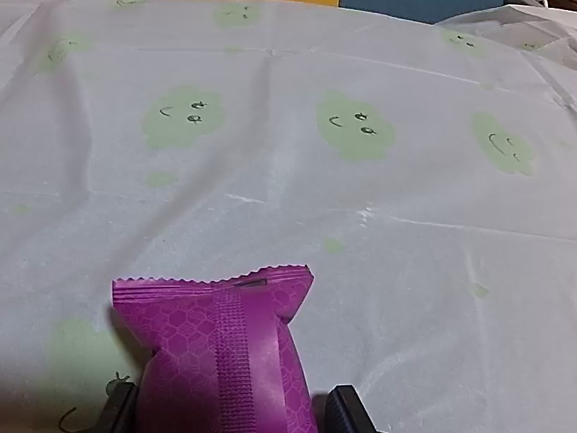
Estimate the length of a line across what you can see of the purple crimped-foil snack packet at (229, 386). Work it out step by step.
True size ~ 4.1 cm
Edge pixels: (138, 394), (305, 380)
Apparent size = sqrt((305 - 138)**2 + (394 - 380)**2) = 168 px
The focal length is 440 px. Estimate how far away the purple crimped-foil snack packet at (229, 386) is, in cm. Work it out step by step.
Distance = focal length * true size / apparent size = 440 * 4.1 / 168 = 10.7 cm
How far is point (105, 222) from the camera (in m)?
0.171
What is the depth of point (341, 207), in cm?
17.8
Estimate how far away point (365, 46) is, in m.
0.300
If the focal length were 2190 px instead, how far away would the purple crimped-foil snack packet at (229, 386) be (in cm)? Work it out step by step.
Distance = focal length * true size / apparent size = 2190 * 4.1 / 168 = 53.4 cm
